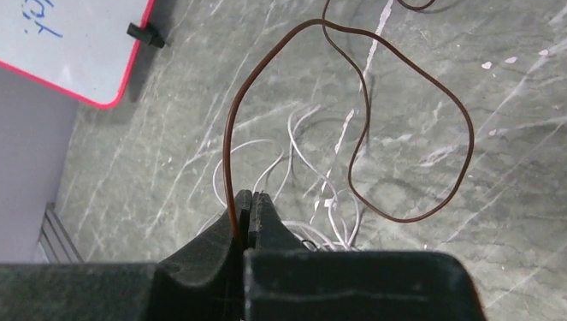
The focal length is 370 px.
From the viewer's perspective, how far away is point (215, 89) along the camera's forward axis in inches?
13.61

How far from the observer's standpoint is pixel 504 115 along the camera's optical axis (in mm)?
188

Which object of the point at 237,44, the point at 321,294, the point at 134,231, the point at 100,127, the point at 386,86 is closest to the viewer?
the point at 321,294

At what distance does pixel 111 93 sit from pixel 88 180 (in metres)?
0.17

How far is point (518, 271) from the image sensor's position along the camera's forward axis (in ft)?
0.58

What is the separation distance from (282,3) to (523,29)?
17.5 centimetres

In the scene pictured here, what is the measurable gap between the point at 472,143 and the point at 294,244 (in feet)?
0.48

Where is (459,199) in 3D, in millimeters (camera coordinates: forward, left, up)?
(198, -92, -21)

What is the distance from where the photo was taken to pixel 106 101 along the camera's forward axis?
436mm

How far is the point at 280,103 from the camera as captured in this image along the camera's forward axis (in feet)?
0.95

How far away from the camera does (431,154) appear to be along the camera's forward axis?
8.24 inches

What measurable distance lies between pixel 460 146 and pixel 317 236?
10.7cm

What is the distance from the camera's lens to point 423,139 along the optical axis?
0.21 metres

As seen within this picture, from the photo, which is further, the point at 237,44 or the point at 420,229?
the point at 237,44

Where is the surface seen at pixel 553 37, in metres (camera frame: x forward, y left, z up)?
(0.177, -0.127, 0.058)

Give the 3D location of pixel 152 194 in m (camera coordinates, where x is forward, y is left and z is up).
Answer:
(0.405, 0.145, -0.038)

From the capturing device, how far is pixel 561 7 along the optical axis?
0.18 meters

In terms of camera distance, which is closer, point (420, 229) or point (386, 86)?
point (420, 229)

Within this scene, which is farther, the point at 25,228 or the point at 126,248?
the point at 25,228

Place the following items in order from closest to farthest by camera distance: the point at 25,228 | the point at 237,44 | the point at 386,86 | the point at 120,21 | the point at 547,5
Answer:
the point at 547,5
the point at 386,86
the point at 237,44
the point at 120,21
the point at 25,228

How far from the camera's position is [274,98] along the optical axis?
0.29 metres

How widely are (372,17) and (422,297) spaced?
0.24 m

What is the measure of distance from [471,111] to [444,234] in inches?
2.61
